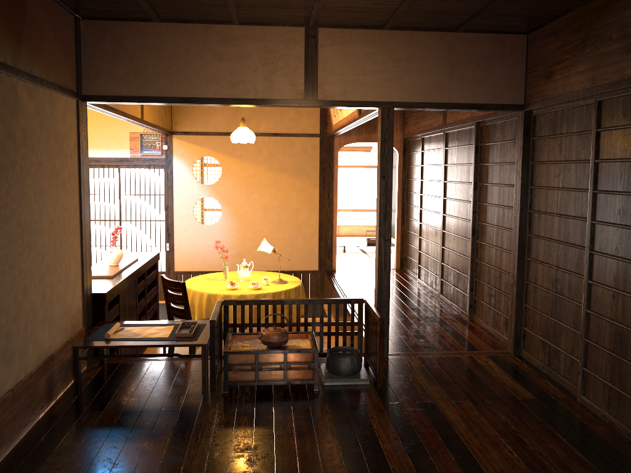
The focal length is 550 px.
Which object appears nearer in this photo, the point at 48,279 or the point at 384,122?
the point at 48,279

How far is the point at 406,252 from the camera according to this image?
327 inches

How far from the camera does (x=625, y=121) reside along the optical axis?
3164mm

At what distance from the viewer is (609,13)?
3.29m

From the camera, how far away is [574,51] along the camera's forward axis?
12.0 feet

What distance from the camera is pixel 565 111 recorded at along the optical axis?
153 inches

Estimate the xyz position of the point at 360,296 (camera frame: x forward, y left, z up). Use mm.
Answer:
(6590, -546, -916)

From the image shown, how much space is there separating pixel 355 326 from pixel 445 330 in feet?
2.88

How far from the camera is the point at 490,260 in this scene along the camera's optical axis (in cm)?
518

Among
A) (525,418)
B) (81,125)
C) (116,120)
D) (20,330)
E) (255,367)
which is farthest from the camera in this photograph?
(116,120)

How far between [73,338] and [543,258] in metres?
3.52

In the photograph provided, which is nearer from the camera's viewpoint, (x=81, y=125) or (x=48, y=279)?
(x=48, y=279)

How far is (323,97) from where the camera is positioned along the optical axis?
421 cm

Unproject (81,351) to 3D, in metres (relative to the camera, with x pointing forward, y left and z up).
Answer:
(3.74, 1.60, -0.90)

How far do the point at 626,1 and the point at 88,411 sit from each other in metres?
4.03

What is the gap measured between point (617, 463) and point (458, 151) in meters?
3.69

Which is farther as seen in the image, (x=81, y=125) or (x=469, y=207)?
(x=469, y=207)

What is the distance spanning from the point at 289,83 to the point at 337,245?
6.25m

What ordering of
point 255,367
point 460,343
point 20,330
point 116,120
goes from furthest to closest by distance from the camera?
point 116,120, point 460,343, point 255,367, point 20,330

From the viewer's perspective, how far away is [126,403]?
3.52 m

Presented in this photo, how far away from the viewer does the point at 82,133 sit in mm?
4065

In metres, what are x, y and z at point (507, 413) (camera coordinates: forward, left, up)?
(3.43, -1.21, -1.21)

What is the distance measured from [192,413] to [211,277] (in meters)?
3.07
